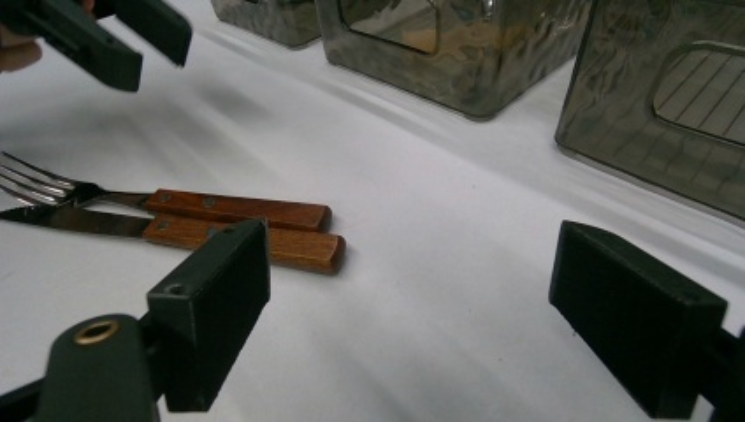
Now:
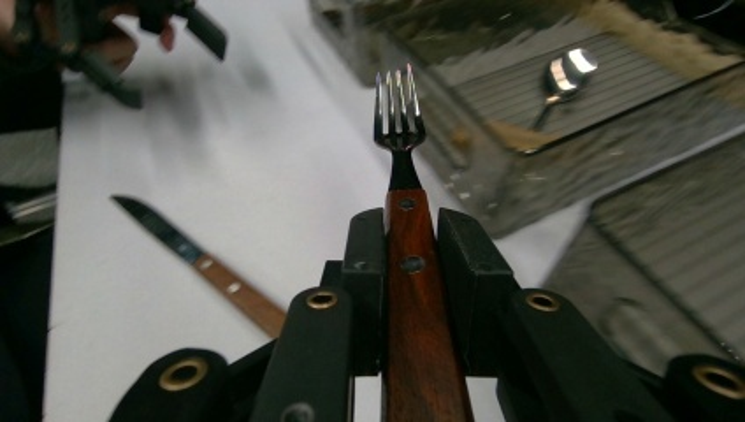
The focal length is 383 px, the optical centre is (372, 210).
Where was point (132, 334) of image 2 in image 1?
hidden
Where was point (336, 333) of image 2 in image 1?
on the gripper
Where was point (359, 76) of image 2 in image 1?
[286, 40]
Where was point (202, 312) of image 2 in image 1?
hidden
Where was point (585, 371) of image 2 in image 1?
on the gripper
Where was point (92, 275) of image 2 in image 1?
out of view
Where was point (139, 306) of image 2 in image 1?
[78, 305]
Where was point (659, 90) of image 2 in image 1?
out of view
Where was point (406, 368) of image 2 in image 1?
on the gripper
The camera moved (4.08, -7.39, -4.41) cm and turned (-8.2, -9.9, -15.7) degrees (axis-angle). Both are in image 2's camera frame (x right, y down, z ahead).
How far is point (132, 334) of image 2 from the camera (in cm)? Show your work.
In image 1: hidden, so can't triangulate
Estimated depth ~ 21.9 cm
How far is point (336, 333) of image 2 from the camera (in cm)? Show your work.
In image 1: it moves with the camera, so can't triangulate
Estimated depth ~ 6.1 cm
